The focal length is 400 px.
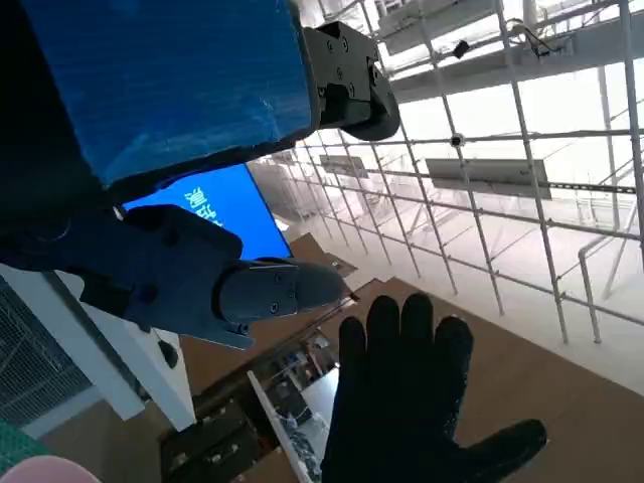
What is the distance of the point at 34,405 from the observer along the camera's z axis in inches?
42.88

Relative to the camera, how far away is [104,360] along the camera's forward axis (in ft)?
2.883

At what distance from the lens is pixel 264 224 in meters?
1.163

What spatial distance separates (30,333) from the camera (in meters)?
1.108

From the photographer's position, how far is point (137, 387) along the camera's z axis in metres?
0.940

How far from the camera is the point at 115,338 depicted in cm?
85.3

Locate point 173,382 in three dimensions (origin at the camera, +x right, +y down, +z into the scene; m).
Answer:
(-0.369, 0.348, 0.985)

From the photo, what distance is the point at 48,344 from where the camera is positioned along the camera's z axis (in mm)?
1122

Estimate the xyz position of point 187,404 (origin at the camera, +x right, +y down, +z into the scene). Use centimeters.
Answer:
(-33.7, 40.5, 99.3)

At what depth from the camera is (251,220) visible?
1.140 m

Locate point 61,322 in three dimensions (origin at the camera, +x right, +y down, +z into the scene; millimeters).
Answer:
(-549, 167, 829)

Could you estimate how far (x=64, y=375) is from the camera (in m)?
1.121
